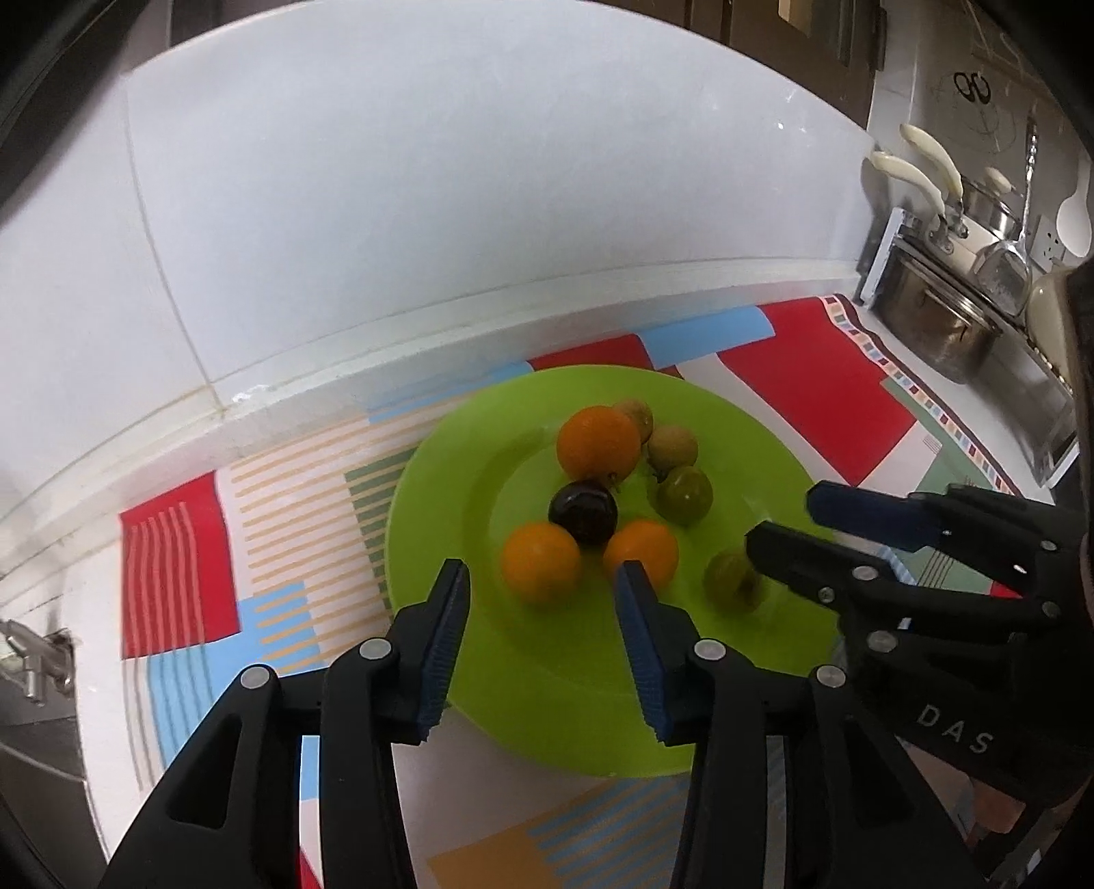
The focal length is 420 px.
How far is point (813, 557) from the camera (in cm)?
10.6
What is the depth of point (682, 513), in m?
0.192
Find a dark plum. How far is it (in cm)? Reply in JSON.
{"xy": [583, 511], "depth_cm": 17.7}
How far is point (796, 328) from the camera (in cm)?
34.5
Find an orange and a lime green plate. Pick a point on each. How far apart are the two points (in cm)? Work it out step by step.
Orange: at (541, 561), depth ≈ 15.7 cm
Lime green plate: at (520, 691), depth ≈ 13.9 cm
Gap across the image ≈ 4.7 cm
Depth gap = 15.7 - 13.9 = 1.8 cm
Distance = sqrt(gap across the image^2 + depth gap^2) = sqrt(4.7^2 + 1.8^2) = 5.0 cm
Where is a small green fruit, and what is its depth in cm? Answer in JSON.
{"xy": [730, 580], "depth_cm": 15.8}
